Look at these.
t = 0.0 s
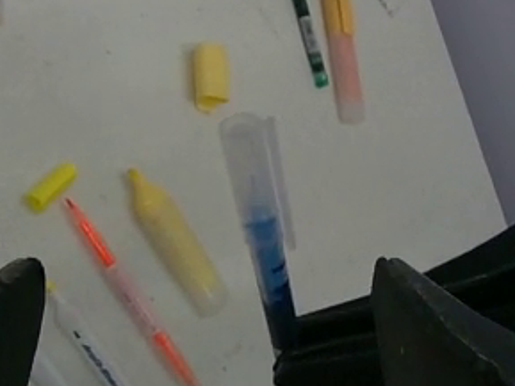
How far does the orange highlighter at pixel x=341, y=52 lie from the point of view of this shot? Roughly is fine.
about 23 inches
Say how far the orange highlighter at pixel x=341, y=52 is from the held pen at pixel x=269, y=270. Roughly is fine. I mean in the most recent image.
about 16 inches
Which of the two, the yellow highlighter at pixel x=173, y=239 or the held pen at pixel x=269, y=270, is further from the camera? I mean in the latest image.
the yellow highlighter
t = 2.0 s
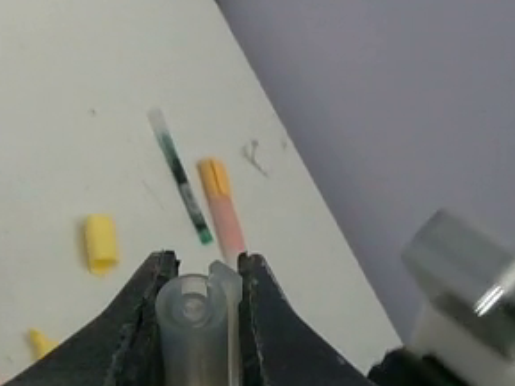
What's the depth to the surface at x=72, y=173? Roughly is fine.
about 22 inches
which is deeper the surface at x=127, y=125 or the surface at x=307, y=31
the surface at x=307, y=31
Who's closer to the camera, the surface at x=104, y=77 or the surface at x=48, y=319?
the surface at x=48, y=319
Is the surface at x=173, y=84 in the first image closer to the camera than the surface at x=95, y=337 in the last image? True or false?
false
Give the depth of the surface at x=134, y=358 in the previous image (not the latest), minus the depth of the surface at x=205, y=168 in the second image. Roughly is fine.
-11 inches
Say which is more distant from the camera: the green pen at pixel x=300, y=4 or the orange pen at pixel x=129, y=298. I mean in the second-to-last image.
the green pen
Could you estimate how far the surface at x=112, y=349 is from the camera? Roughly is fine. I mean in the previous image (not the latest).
about 15 inches
